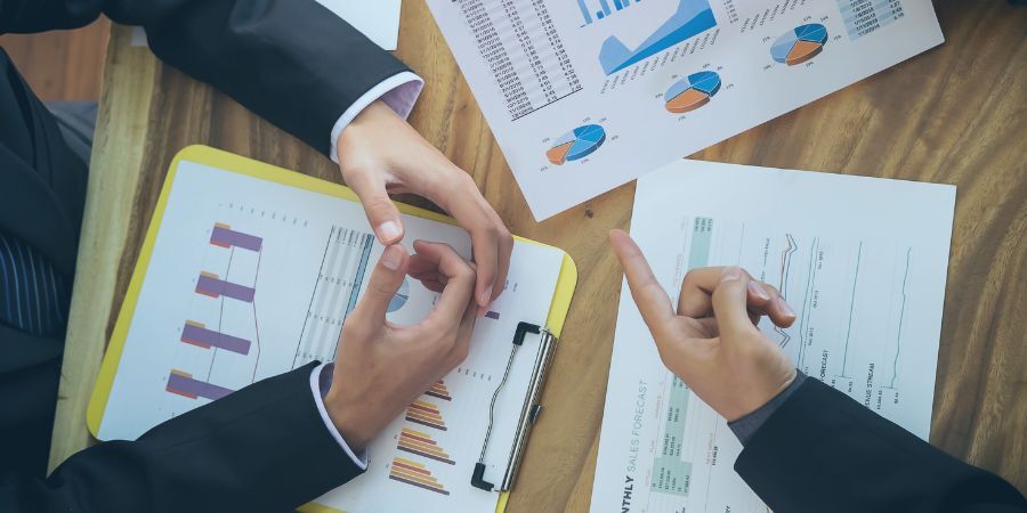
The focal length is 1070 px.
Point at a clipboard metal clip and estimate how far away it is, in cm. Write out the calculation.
Position in the image: (525, 409)
Edge pixels: (492, 490), (542, 327)
Apparent size = sqrt((542 - 492)**2 + (490 - 327)**2) = 170 px
True size ~ 11.4 cm
Distance = focal length * true size / apparent size = 1070 * 11.4 / 170 = 71.8 cm
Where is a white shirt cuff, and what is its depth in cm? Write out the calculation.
Position in the image: (328, 422)
Edge pixels: (314, 367), (362, 470)
Apparent size = sqrt((362 - 314)**2 + (470 - 367)**2) = 114 px
True size ~ 7.6 cm
Distance = focal length * true size / apparent size = 1070 * 7.6 / 114 = 71.3 cm
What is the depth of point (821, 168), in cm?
71.6
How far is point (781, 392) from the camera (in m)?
0.665
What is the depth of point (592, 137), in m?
0.733
